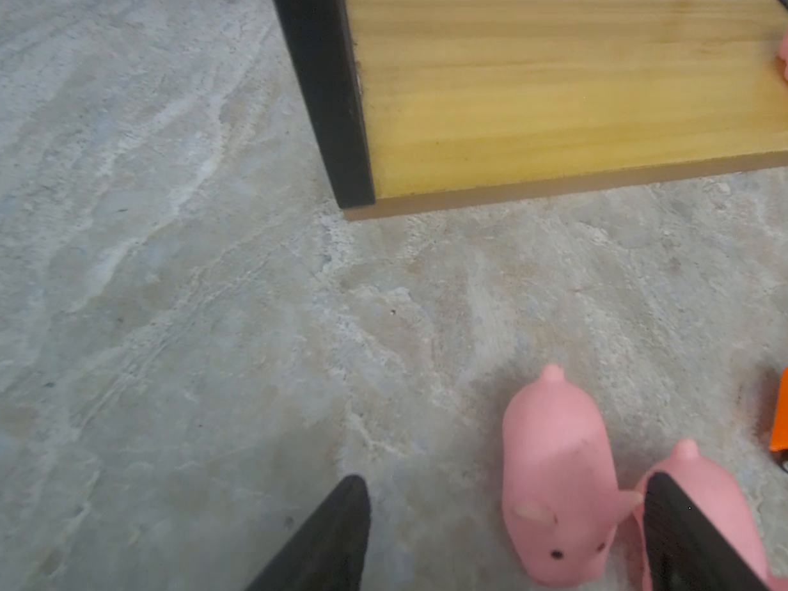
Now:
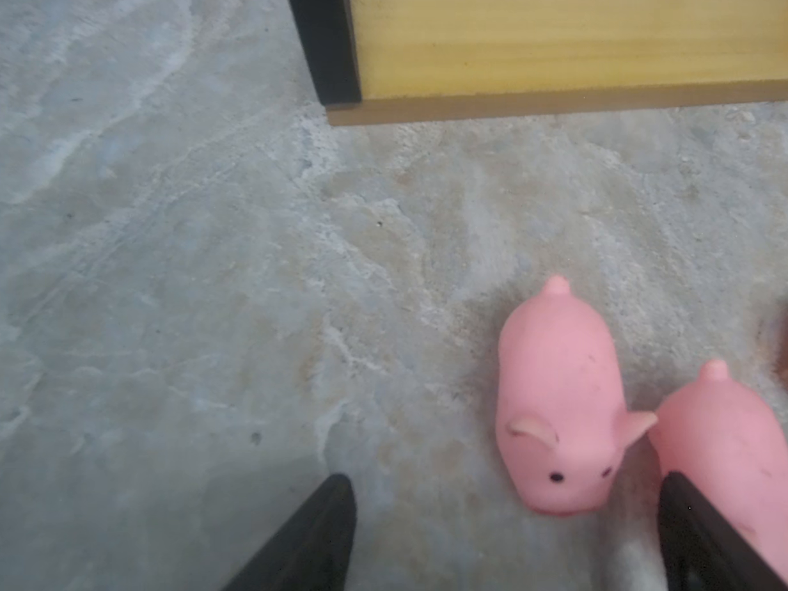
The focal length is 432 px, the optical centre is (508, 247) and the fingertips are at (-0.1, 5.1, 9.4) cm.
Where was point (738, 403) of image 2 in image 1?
[707, 481]
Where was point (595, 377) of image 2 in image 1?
[589, 459]
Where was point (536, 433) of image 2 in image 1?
[537, 517]
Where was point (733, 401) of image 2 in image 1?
[702, 479]
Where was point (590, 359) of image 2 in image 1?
[583, 442]
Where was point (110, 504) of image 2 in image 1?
out of view
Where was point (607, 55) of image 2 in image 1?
[593, 141]
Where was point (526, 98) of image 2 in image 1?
[520, 185]
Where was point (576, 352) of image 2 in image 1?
[571, 437]
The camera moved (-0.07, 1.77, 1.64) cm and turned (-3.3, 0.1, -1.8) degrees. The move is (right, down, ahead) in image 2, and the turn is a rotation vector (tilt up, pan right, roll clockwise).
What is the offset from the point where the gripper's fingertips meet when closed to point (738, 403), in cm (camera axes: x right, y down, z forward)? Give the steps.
In image 1: (707, 481)
Lens distortion: small, but non-square pixels can throw off triangulation
Depth by eye ≈ 10.2 cm
Right of the camera ≈ 5.5 cm
Down from the camera ≈ 3.4 cm
From the fingertips = (right, down, depth) - fingertips = (5.5, 3.4, 10.2) - (-0.1, 5.1, 9.4) = (5.6, -1.7, 0.8) cm
Would the fingertips close on that exact spot? no
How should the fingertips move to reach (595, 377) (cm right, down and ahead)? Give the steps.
In image 1: (589, 459)
Lens distortion: small, but non-square pixels can throw off triangulation
Depth by eye ≈ 9.8 cm
Right of the camera ≈ 2.0 cm
Down from the camera ≈ 2.7 cm
From the fingertips = (right, down, depth) - fingertips = (2.0, 2.7, 9.8) - (-0.1, 5.1, 9.4) = (2.1, -2.4, 0.4) cm
Would the fingertips close on that exact spot? no
